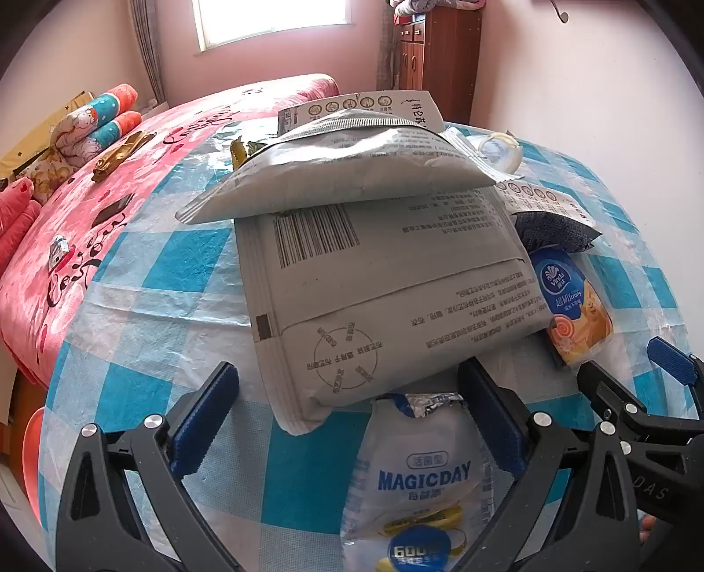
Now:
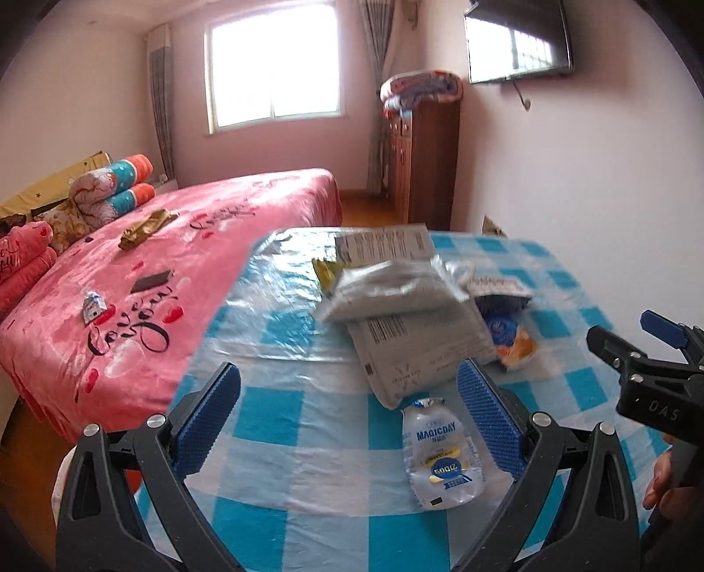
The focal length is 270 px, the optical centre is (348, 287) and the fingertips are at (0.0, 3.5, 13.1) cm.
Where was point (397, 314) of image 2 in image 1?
[339, 204]
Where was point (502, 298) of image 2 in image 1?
[559, 223]
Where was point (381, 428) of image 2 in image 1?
[290, 483]
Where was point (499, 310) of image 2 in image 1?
[552, 245]
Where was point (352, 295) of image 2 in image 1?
[247, 168]
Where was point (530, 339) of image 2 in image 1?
[603, 310]
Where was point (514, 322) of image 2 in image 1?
[577, 272]
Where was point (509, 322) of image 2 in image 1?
[571, 271]
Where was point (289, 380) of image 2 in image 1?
[158, 357]
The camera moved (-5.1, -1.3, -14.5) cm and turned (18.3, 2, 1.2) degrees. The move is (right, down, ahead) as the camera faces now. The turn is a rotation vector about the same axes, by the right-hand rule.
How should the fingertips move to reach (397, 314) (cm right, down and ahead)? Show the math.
Match in image 1: (339, 204)
Lens distortion: small
Without the rotation = (339, 204) rotated by (-18.3, -2, -1.2) degrees = (329, 293)
Shift in x = 329 - 397 = -68 px
Pixels from centre = 329 - 348 = -19 px
Depth = (focal length * move right - pixels from centre * move ahead) / shift = (270 * (-5.1) - (-19) * (-14.5)) / (-68) = (-1377 - 275.5) / (-68) = -1652.5 / (-68) = 24.3 cm
Right of the camera = (x - centre x) * depth / focal length = (397 - 348) * 24.3 / 270 = 4.4 cm
Down from the camera = (y - centre y) * depth / focal length = (314 - 287) * 24.3 / 270 = 2.4 cm
From the fingertips = (right, down, depth) - fingertips = (4.4, 2.4, 24.3) - (0.0, 3.5, 13.1) = (4.4, -1.1, 11.2) cm
Would closing now pinch that exact spot? no
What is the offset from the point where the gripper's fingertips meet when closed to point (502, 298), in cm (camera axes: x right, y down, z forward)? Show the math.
Match in image 1: (559, 223)
Lens distortion: too large to triangulate
Depth: about 29.5 cm
Right of the camera: about 19.1 cm
Down from the camera: about 1.4 cm
From the fingertips = (right, down, depth) - fingertips = (19.1, 1.4, 29.5) - (0.0, 3.5, 13.1) = (19.1, -2.1, 16.4) cm
Would closing now pinch that exact spot? no
